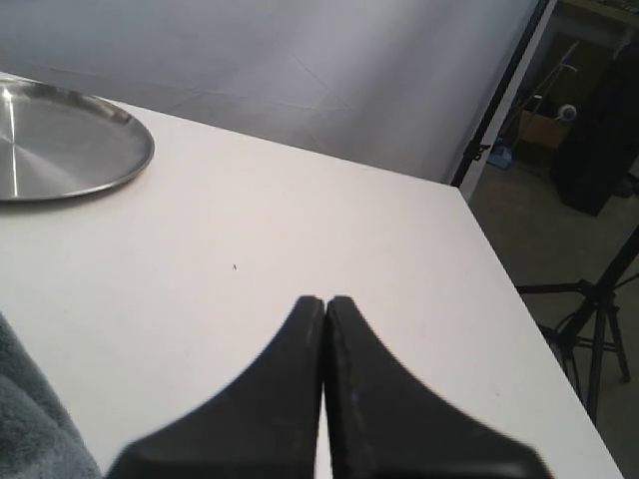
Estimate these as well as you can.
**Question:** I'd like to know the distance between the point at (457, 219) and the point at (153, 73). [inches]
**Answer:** 29.3

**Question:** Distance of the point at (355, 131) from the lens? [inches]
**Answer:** 43.5

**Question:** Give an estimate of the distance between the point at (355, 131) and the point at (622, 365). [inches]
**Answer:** 50.8

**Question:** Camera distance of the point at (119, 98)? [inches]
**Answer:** 42.2

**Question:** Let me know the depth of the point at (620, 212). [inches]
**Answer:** 120.2

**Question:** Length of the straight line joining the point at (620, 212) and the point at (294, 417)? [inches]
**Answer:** 138.5

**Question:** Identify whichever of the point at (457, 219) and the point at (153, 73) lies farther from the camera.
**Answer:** point at (153, 73)

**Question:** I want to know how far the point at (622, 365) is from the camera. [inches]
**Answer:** 65.6

